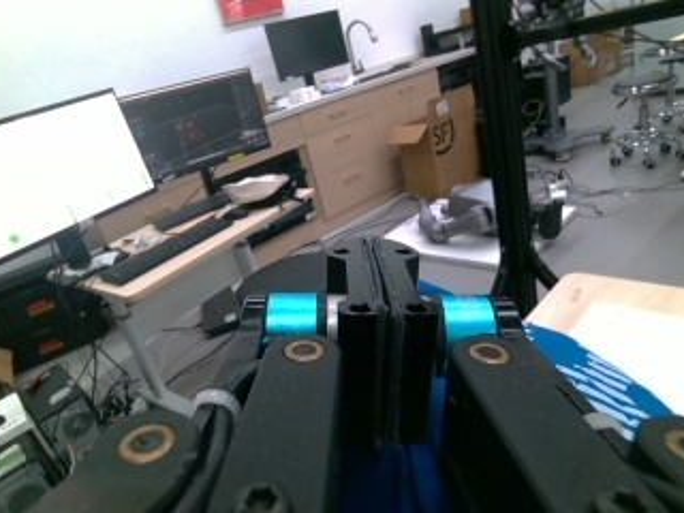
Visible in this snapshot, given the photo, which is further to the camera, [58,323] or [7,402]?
[58,323]

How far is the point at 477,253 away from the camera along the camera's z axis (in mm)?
2244

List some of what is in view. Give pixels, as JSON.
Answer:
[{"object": "cap", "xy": [608, 390]}]

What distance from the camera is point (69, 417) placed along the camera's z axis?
1365 millimetres

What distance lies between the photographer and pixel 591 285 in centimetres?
79.9

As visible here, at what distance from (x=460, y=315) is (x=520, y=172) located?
1484 mm

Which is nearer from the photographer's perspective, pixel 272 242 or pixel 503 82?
pixel 503 82

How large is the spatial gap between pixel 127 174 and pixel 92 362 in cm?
120.8

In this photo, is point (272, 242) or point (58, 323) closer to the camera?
point (58, 323)

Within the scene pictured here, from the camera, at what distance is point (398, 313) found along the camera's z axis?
8.5 cm

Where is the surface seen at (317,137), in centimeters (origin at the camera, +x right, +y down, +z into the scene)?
(-15.9, -75.0, 293.6)

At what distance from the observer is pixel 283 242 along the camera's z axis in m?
2.923

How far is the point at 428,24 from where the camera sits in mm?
4007

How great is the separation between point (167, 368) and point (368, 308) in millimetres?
2171

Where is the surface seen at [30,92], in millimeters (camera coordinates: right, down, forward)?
(-1615, -848, 2331)

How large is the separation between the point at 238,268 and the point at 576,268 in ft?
4.748

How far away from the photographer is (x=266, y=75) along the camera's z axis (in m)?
3.196

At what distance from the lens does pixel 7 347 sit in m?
2.250
